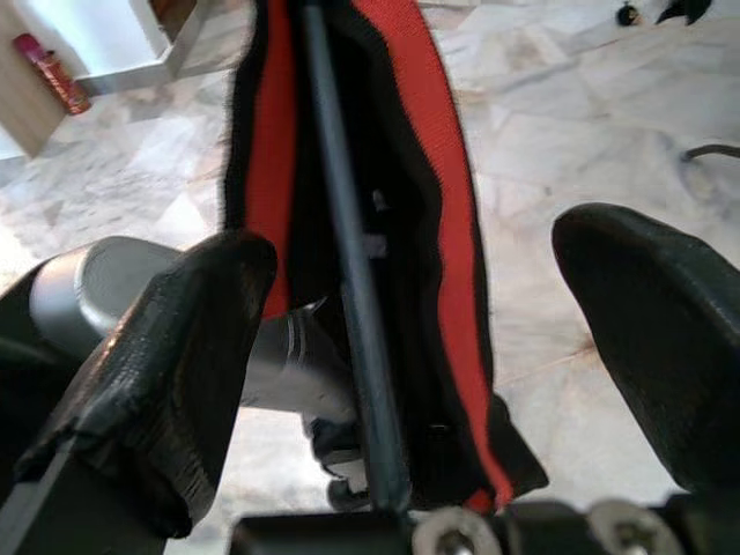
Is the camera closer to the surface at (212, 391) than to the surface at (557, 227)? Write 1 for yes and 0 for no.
1
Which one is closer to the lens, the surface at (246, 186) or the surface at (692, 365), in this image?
Should be the surface at (692, 365).
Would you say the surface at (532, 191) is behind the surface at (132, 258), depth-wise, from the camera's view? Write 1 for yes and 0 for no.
1
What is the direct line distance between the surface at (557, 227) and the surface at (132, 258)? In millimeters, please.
I get 260 mm.
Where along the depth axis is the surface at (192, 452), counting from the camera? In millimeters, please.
It's about 64 mm away.
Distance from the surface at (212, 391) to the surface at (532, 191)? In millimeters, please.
That's roughly 989 mm.
